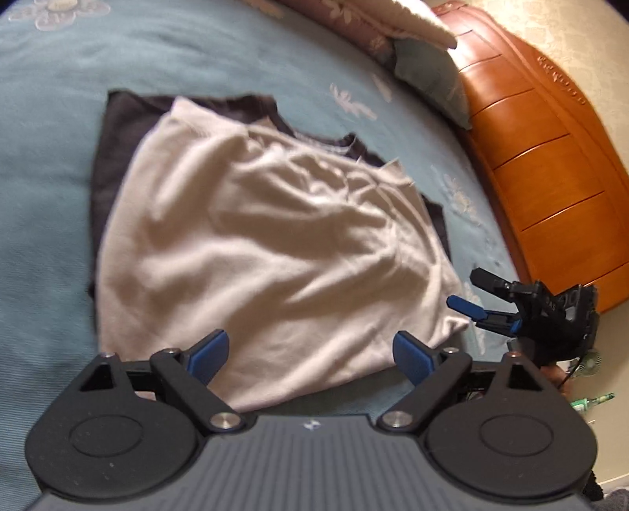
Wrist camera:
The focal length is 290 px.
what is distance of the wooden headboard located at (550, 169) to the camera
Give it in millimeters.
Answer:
Depth: 739mm.
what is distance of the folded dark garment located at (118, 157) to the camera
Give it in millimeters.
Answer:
Depth: 172mm.
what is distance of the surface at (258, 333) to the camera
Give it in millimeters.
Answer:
Depth: 200mm.
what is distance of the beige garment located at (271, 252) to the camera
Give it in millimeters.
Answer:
Depth: 226mm.
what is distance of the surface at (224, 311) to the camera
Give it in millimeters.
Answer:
Depth: 188mm.
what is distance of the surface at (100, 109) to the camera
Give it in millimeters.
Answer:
Depth: 177mm.
